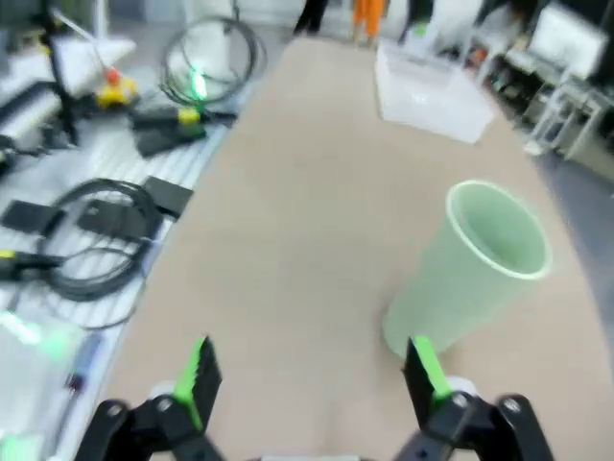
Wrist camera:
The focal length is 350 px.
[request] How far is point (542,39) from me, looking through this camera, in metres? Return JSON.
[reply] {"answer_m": 2.013}
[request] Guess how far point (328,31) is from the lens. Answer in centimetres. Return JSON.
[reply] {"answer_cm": 356.2}
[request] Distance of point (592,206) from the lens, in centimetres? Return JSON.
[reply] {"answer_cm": 229.1}
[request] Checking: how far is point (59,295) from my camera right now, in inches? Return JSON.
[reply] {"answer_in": 16.5}
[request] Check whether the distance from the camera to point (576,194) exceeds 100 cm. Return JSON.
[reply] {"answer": true}
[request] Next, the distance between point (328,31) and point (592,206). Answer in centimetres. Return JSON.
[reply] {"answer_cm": 336.2}
